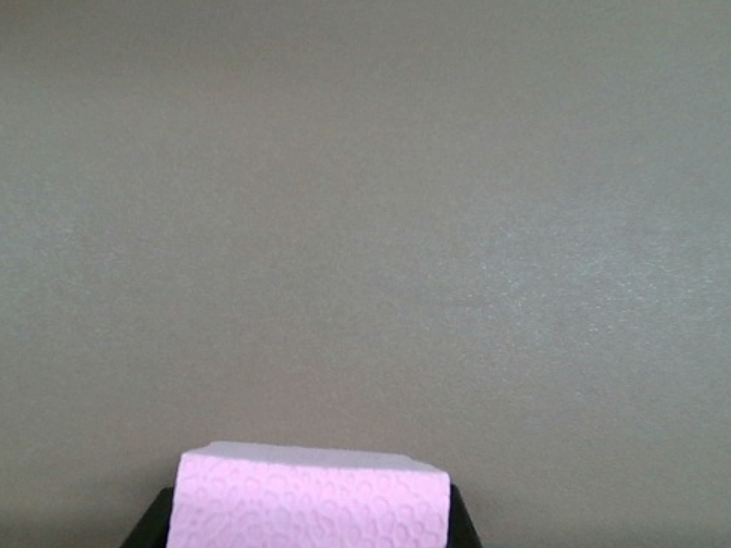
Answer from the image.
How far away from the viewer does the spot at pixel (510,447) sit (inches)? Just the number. 7.4
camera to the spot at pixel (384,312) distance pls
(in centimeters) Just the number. 19.4
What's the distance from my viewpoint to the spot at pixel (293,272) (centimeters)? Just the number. 19.4
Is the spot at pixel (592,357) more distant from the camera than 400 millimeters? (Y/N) N.
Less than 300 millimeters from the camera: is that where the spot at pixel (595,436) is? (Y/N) Y.
